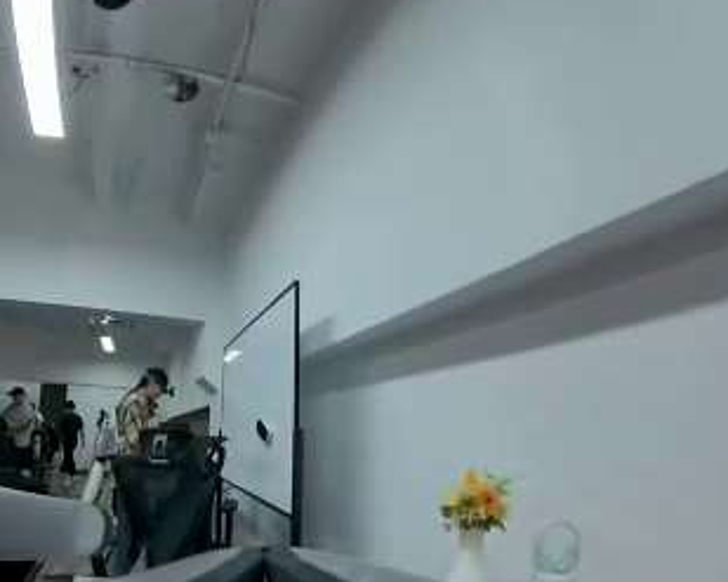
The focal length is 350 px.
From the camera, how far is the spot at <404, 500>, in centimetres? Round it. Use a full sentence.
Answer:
Measured from the camera, the spot at <404, 500> is 107 centimetres away.
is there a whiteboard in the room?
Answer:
yes, there's a whiteboard with a black frame near the wall.
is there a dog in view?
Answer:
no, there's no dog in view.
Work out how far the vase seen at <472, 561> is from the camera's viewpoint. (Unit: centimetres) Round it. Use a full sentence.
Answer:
The range from the camera to the vase seen at <472, 561> is 56 centimetres.
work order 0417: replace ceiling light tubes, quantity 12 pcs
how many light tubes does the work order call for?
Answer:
it calls for 12 pcs.
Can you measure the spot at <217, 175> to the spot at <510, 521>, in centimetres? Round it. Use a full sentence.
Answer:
The direct distance between the spot at <217, 175> and the spot at <510, 521> works out to 287 centimetres.
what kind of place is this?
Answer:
it's a big indoor room with pale walls, like a workspace or lab.
